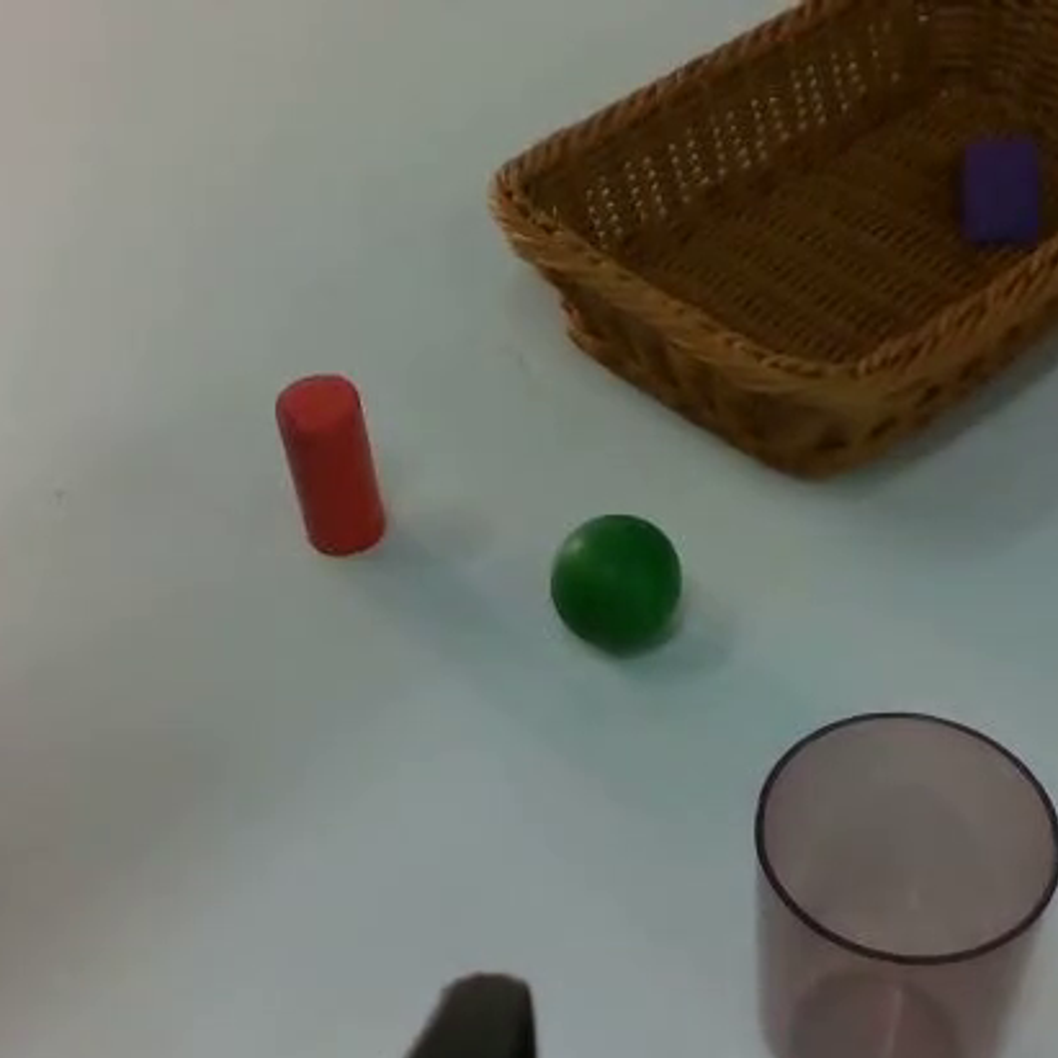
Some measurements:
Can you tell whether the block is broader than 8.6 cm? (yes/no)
no
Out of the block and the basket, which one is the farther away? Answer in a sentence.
Depth comparison of the block and the basket: the farther is the block.
